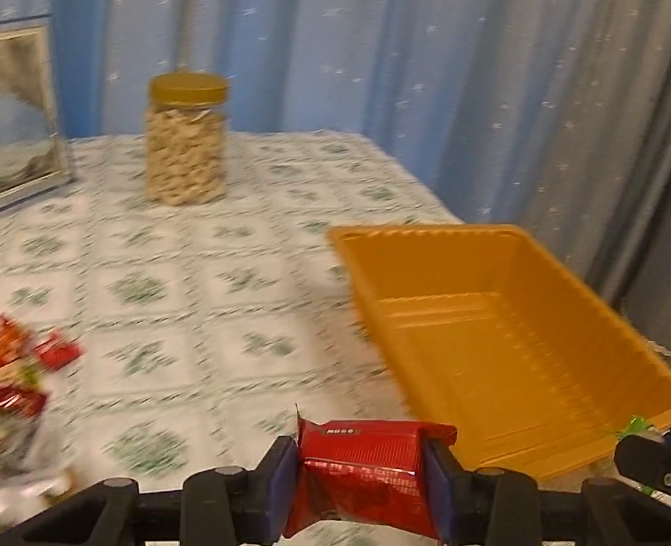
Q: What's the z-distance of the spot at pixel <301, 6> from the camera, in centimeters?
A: Roughly 79.1cm.
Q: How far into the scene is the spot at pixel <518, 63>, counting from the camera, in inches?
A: It's roughly 35.7in from the lens.
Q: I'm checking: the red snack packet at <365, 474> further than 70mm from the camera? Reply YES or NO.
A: YES
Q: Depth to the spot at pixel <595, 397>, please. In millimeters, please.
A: Depth: 380mm.
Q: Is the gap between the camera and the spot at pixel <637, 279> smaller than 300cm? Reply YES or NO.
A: YES
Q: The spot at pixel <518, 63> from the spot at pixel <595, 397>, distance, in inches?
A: Roughly 29.8in.
